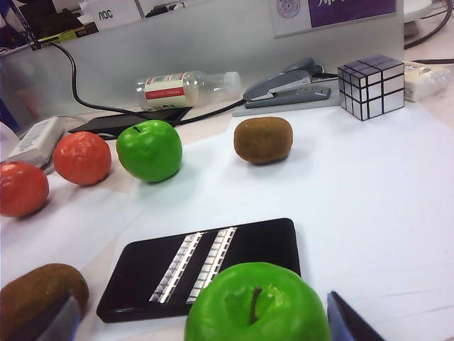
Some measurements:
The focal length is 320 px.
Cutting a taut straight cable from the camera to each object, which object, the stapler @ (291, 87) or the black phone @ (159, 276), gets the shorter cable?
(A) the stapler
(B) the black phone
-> (B) the black phone
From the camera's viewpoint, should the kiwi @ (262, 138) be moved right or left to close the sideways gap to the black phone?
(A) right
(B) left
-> (B) left
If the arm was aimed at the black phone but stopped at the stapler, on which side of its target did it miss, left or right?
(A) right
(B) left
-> (A) right
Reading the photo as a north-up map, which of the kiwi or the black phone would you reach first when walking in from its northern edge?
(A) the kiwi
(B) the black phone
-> (A) the kiwi
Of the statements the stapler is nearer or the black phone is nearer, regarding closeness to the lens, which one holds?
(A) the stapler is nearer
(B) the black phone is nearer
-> (B) the black phone is nearer
